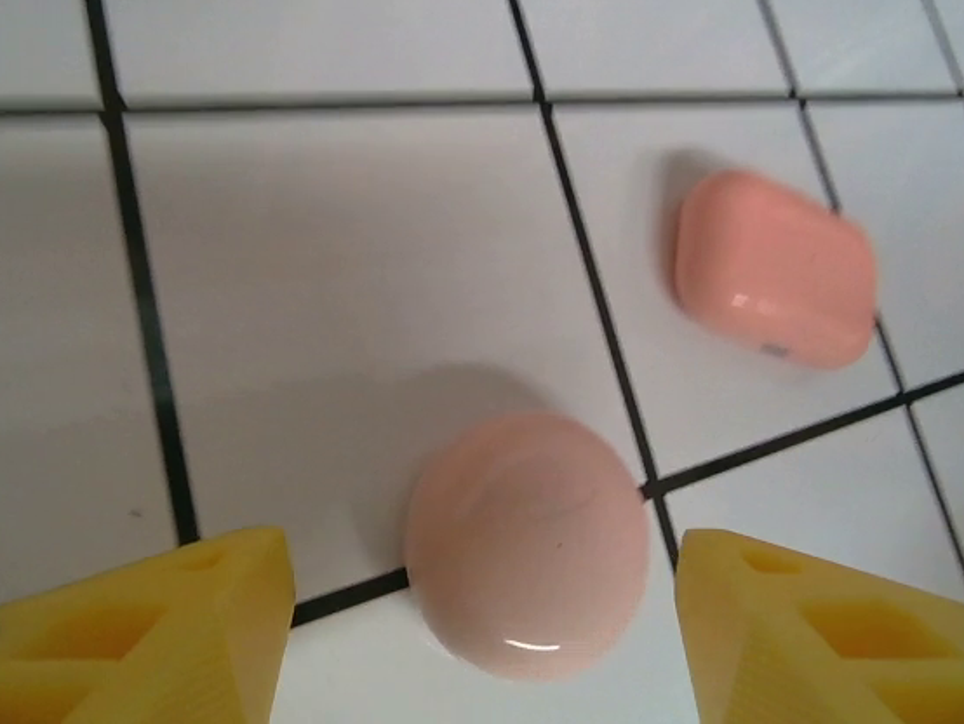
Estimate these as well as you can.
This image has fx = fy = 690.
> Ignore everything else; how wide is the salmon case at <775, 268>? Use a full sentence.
From the image, the width of the salmon case at <775, 268> is estimated at 5.7 cm.
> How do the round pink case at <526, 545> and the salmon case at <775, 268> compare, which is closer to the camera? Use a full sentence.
Of the salmon case at <775, 268> and the round pink case at <526, 545>, the one nearer the lens is the round pink case.
